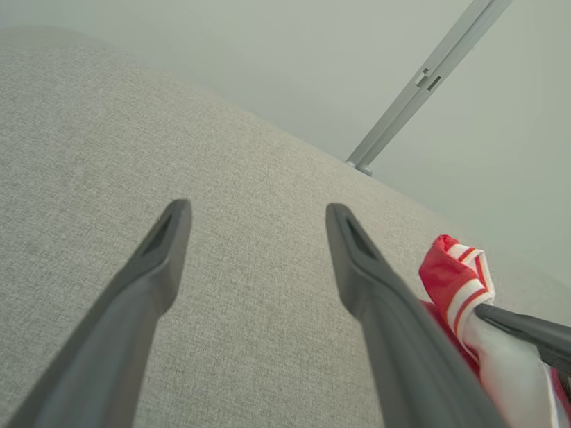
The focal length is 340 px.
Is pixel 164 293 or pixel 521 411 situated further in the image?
pixel 521 411

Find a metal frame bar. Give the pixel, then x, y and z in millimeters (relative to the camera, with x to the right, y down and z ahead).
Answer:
[450,54], at (325, -316, 680)

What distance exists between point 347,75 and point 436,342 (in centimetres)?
72.0

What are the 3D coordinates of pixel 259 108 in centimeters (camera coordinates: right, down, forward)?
(-6.0, -24.0, 75.0)

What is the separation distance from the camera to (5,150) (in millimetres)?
216

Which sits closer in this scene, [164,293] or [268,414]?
[164,293]

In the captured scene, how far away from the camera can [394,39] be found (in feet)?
2.176

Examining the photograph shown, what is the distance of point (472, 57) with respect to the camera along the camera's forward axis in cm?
69.0

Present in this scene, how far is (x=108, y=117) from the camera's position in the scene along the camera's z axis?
0.953 feet

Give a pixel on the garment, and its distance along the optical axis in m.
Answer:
(450, 272), 0.262 m

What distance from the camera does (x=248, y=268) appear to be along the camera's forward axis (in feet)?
0.846

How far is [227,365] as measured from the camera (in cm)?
20.6

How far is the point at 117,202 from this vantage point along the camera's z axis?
9.24 inches

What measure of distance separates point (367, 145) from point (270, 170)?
507mm

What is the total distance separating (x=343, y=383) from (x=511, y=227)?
3.013 feet

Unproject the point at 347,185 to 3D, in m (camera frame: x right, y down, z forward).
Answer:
(0.078, -0.037, 0.440)

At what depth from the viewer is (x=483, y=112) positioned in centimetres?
76.2

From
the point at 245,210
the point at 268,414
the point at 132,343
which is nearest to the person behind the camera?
the point at 132,343

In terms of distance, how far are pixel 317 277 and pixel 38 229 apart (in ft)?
0.678
